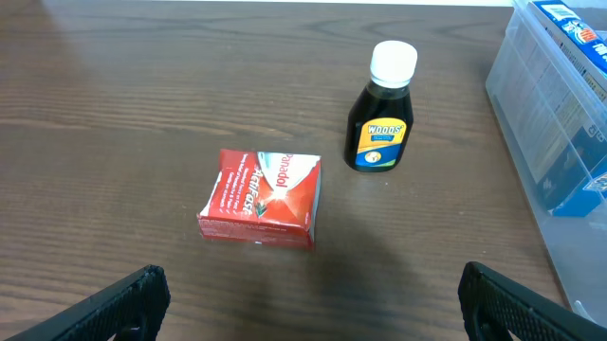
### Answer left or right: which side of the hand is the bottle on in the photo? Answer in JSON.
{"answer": "right"}

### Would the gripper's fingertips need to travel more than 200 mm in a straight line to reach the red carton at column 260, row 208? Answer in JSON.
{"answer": false}

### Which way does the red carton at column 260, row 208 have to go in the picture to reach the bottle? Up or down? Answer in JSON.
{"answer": "up"}

